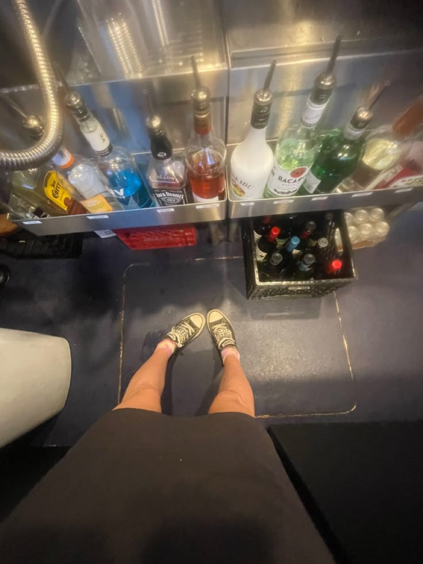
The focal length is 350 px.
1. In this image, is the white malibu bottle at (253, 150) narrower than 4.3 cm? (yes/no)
No
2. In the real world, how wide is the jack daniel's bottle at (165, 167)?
I'd put it at 8.1 cm.
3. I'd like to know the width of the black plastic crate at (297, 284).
34.9 cm
